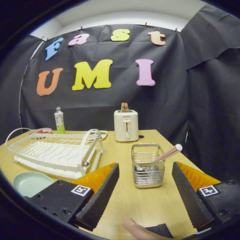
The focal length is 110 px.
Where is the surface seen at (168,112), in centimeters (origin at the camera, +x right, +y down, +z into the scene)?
(41.4, -8.0, 85.0)

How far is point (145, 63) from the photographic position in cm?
79.2

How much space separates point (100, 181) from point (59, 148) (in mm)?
453

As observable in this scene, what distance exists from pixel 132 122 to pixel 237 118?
1.879 feet

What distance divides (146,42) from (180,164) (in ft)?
3.75

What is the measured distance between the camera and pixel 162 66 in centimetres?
79.0

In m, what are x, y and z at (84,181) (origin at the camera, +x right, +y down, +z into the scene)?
(-0.044, 0.073, 0.093)

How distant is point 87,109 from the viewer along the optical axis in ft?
2.83

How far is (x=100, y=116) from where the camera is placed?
870 mm

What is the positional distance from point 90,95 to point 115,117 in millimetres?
429

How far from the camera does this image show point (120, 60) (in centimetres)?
79.7

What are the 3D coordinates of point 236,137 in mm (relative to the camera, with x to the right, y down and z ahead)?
(579, 104, 291)

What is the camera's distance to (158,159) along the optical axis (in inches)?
7.92

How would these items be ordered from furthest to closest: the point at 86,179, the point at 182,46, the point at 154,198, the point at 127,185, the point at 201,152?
1. the point at 182,46
2. the point at 201,152
3. the point at 127,185
4. the point at 154,198
5. the point at 86,179

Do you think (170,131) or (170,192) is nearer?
(170,192)

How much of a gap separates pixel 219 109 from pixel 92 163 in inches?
29.14

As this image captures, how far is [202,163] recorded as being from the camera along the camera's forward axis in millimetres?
572

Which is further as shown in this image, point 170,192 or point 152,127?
point 152,127

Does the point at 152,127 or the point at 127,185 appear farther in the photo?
the point at 152,127

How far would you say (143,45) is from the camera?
30.04 inches

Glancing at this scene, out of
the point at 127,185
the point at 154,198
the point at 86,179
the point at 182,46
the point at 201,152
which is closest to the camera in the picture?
the point at 86,179

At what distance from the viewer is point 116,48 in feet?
2.54

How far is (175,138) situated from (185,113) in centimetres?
28.4
